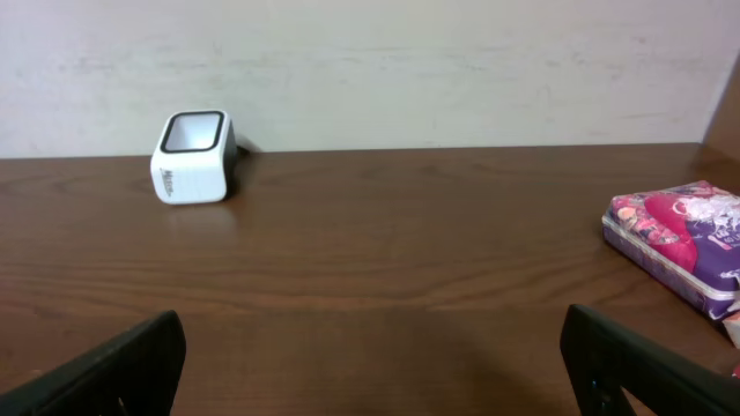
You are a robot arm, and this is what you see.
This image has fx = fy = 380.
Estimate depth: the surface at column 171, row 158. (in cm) ~43.9 centimetres
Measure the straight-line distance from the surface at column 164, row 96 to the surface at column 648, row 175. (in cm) ~70.3 centimetres
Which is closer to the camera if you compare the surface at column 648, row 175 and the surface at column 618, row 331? The surface at column 618, row 331
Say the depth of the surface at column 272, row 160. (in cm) ~58.1 centimetres
